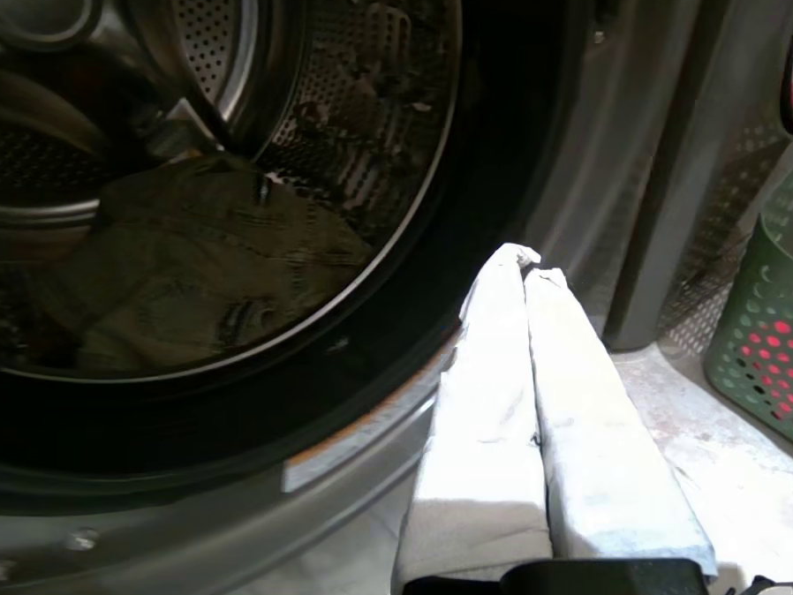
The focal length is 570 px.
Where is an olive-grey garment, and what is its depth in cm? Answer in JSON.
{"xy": [195, 269], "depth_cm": 53.2}
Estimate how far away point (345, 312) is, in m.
0.479
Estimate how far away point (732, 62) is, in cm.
49.4
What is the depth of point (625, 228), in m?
0.552
